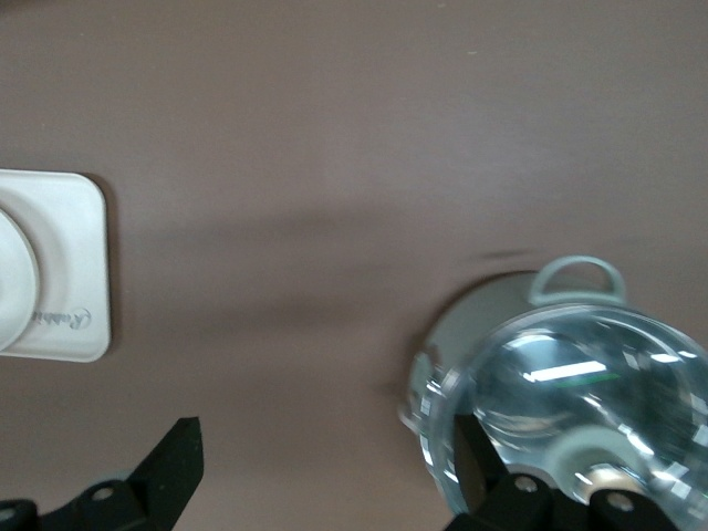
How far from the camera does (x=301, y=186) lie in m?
0.462

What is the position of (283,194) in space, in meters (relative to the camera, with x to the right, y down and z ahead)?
(-0.079, -0.079, 0.465)

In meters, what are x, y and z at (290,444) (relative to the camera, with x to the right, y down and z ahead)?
(-0.080, 0.214, 0.515)

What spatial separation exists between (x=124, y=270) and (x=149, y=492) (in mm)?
441

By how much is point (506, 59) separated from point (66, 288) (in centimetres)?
54.7

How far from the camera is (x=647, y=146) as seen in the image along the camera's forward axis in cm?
42.8

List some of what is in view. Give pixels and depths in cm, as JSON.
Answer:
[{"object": "pot lid", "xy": [575, 387], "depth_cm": 42.4}]

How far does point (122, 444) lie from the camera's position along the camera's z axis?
0.534 m

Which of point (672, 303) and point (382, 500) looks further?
point (382, 500)

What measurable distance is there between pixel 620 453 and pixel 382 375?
247mm

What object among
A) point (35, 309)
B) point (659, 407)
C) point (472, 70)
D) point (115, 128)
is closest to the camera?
point (659, 407)

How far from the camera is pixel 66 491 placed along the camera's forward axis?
21.68 inches

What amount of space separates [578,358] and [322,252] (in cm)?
28.4

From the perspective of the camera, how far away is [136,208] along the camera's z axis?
48.1cm

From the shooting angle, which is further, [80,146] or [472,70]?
[80,146]

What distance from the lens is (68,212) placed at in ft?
1.582

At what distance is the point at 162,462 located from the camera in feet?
0.389

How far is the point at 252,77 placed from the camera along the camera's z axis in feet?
1.467
